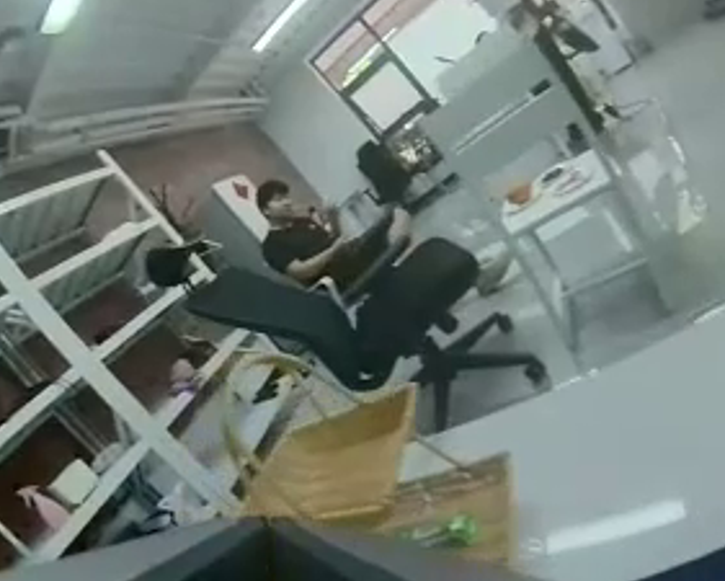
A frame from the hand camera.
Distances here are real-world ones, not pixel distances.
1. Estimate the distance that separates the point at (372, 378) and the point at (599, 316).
0.88 metres
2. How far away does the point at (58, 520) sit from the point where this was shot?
0.95 metres
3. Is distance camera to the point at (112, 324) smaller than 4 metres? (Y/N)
Y
